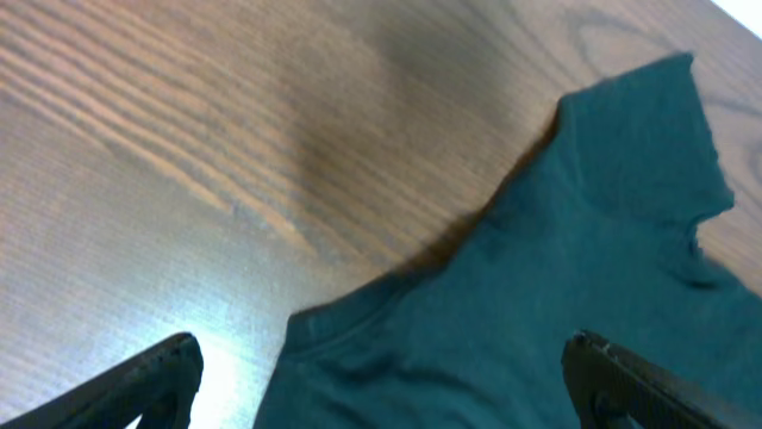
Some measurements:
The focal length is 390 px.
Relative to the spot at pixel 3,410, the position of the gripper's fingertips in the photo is higher.
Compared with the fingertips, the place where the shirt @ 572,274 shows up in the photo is higher.
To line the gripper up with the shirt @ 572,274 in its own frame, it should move 14.1 cm right and 9.5 cm down.
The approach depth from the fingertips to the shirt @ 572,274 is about 16.9 cm.
